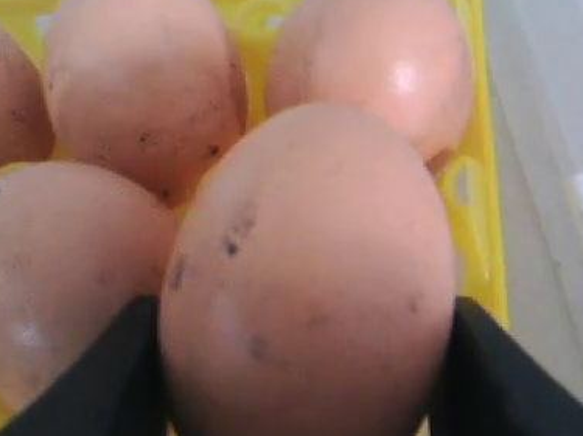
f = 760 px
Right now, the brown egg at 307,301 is 3.4 cm from the gripper tips.
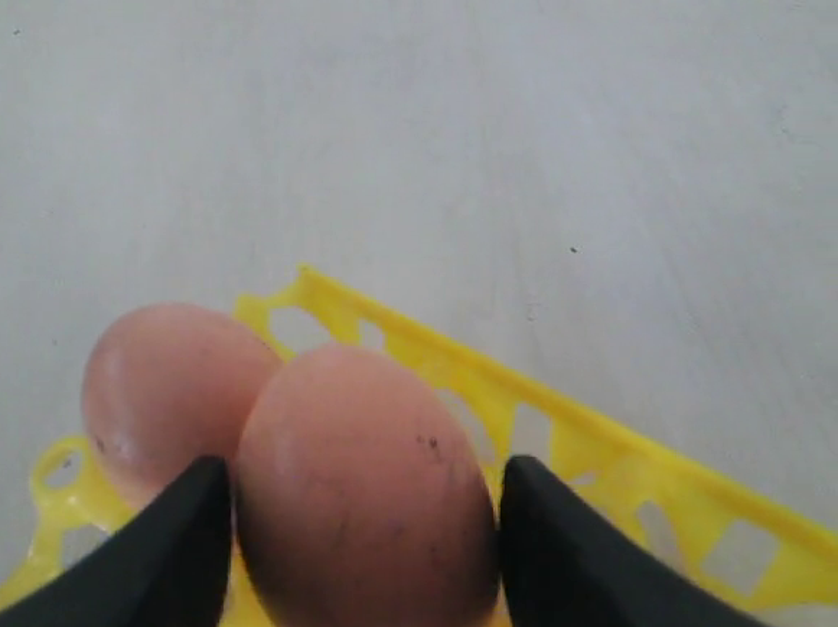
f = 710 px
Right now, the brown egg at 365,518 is 2.3 cm from the gripper tips.
